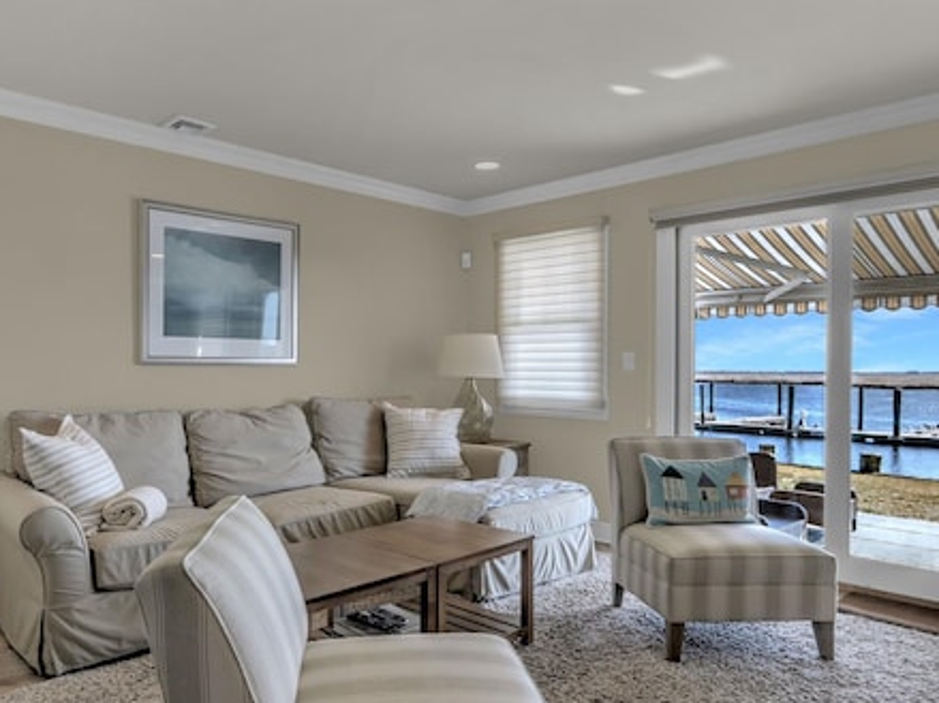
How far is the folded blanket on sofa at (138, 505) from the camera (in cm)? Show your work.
Endpoints: (100, 520), (167, 497)
True size ≈ 28.0 cm
Size in the image = √((167 − 100)² + (520 − 497)²) = 71 px
Focal length ≈ 700 px
Distance = focal length × true size / size in the image = 700 × 28.0 / 71 = 276.1 cm
